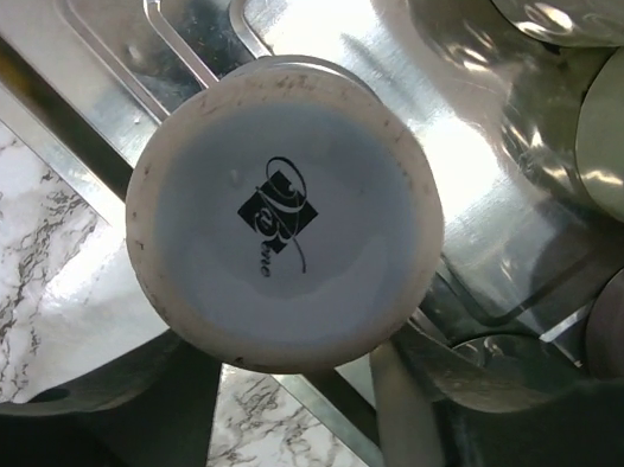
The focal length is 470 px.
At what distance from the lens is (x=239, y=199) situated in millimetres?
89

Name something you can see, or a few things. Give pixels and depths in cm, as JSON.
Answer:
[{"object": "metal tray", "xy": [75, 32], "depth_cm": 17.1}, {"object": "upside-down mug", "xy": [286, 238], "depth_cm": 9.1}]

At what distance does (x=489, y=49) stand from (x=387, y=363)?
135mm

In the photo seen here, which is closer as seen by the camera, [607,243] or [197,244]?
[197,244]

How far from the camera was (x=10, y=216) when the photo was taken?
0.192 metres

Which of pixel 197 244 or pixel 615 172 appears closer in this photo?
pixel 197 244

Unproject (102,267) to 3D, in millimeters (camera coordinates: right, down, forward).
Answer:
(-90, 15, 200)

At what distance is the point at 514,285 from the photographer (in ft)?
0.679

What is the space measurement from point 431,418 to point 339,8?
6.07 inches

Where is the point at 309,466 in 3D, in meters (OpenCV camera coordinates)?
(-0.002, 0.120, 0.234)

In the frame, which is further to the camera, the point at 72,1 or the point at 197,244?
the point at 72,1

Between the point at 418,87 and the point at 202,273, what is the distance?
0.127m

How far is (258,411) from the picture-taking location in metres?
0.223

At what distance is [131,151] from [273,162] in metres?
0.117

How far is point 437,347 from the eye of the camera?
9.9 centimetres

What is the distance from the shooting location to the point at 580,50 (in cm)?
18.0

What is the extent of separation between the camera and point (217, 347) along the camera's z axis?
0.097m

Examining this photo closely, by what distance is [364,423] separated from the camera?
220mm
